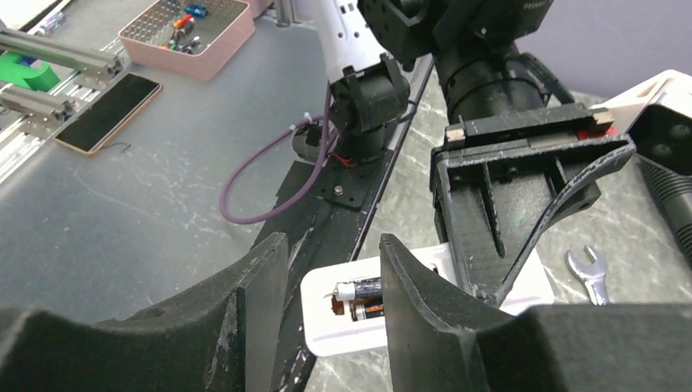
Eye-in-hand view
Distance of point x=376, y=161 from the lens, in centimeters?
54.7
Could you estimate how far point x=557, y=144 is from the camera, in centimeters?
21.2
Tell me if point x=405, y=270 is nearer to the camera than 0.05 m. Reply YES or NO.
NO
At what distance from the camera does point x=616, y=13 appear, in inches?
22.2
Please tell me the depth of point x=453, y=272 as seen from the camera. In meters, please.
0.207
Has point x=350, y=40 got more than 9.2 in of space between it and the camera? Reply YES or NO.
YES
